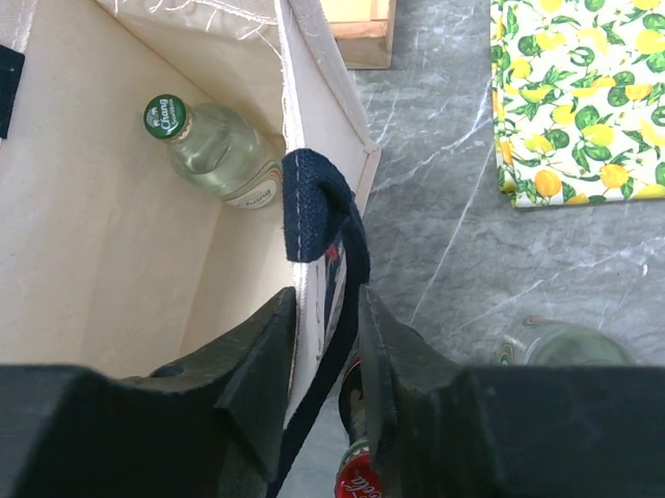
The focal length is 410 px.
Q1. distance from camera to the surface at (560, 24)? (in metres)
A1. 0.360 metres

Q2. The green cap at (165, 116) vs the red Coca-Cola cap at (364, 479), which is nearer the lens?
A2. The red Coca-Cola cap

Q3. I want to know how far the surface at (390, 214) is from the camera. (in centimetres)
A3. 38.0 centimetres

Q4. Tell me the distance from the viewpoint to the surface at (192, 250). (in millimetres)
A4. 372 millimetres

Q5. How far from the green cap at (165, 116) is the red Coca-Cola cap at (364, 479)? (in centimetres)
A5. 21.4 centimetres

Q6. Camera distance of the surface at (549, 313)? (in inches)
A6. 13.8 inches

